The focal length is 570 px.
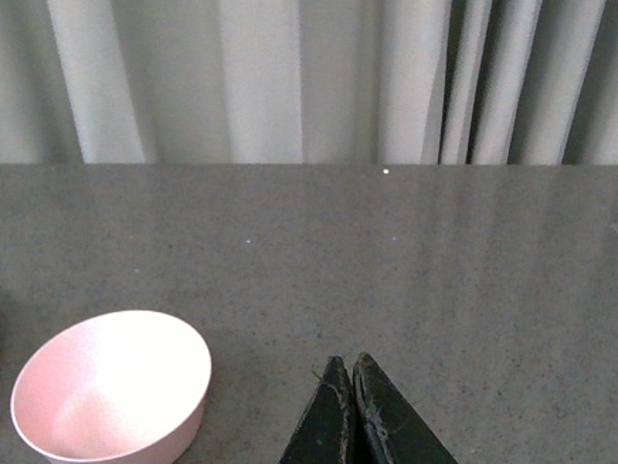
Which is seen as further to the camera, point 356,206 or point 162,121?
point 162,121

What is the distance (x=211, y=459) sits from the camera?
34.7 centimetres

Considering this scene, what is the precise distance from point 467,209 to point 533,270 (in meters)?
0.118

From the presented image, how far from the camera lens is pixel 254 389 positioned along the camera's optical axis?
1.298 ft

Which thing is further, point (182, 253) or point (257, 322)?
point (182, 253)

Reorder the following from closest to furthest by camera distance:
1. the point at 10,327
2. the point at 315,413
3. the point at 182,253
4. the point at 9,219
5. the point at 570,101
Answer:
the point at 315,413 → the point at 10,327 → the point at 182,253 → the point at 9,219 → the point at 570,101

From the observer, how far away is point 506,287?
0.498 metres

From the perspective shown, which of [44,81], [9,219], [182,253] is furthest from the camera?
[44,81]

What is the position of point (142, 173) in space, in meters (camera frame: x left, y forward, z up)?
(0.204, 0.690, 0.071)

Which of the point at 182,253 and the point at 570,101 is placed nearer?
the point at 182,253

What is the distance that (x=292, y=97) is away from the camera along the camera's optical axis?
65.0 cm

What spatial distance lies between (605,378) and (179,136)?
1.776ft

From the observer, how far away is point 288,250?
544 mm

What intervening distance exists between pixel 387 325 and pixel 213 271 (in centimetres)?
16.7

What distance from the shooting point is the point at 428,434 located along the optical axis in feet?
0.256

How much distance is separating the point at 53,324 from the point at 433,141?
0.459 metres

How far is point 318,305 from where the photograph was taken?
0.475m

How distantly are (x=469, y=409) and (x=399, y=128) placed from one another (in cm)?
37.8

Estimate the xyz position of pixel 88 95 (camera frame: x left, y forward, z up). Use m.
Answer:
(0.258, 0.660, 0.159)

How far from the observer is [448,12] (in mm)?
580

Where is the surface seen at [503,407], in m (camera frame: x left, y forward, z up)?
(-0.134, 0.384, -0.121)

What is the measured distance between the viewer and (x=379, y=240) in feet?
1.839

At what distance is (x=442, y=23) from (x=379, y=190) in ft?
0.623
